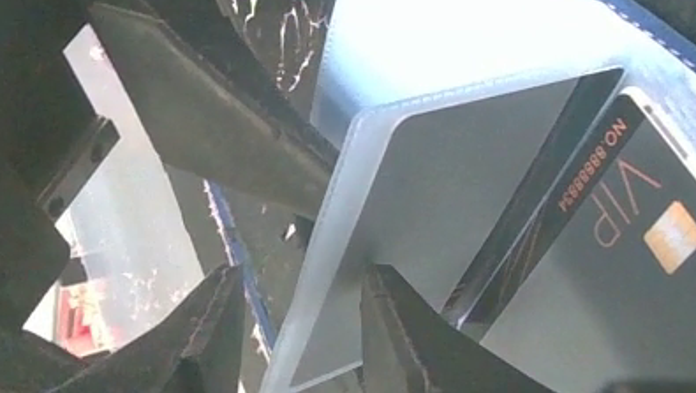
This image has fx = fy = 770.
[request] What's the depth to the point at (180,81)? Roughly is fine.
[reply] About 18 cm
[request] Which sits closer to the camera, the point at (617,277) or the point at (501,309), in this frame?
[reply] The point at (617,277)
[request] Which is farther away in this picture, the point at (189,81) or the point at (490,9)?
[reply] The point at (189,81)
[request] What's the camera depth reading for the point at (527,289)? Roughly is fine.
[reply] About 17 cm
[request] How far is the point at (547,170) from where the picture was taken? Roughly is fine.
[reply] About 16 cm
